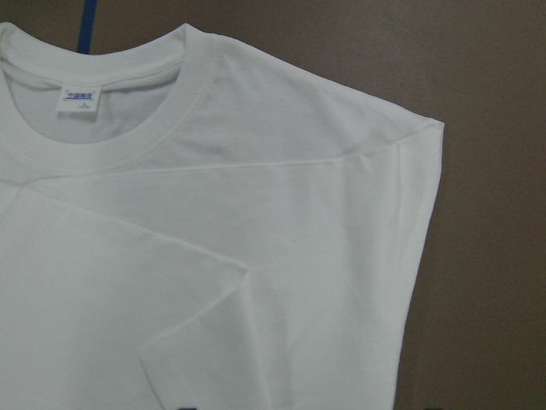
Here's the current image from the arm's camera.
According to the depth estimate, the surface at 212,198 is 0.295 metres from the camera.
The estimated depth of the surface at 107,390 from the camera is 0.274 metres.
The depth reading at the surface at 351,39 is 0.312 metres.
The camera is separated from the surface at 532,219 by 0.288 metres.
